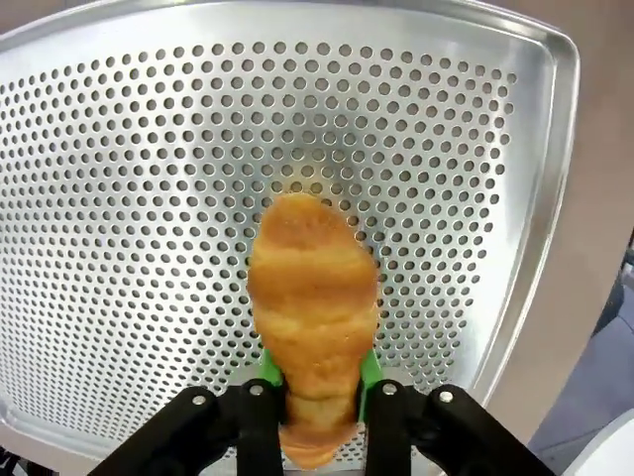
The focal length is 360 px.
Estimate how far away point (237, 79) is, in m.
0.13
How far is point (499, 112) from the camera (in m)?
0.13
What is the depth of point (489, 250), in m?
0.16
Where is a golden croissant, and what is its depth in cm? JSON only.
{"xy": [311, 287], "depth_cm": 10.5}
